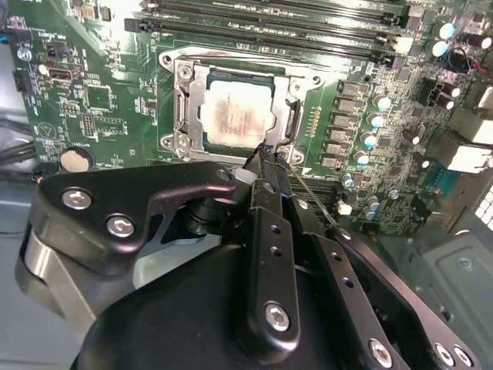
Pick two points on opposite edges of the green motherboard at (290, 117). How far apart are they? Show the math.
True size ≈ 28.7 cm
Edges: (28, 117), (451, 117)
Apparent size = 451 − 28 = 423 px
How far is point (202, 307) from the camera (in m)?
0.064
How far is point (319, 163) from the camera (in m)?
0.224
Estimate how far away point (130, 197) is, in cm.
7.9
